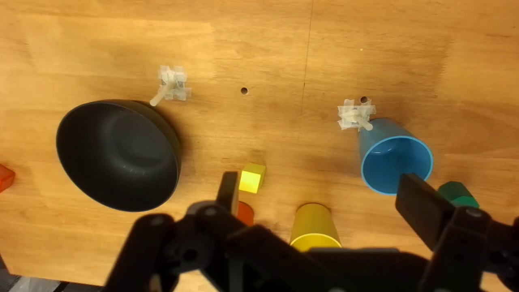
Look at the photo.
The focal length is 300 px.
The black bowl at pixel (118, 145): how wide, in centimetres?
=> 17.2cm
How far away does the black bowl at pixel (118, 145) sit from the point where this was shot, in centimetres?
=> 46.7cm
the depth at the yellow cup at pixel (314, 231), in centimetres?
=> 39.6cm
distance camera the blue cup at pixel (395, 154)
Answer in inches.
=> 15.8in
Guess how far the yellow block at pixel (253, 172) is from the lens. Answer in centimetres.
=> 43.0cm
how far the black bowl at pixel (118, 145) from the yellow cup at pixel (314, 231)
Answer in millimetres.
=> 325mm
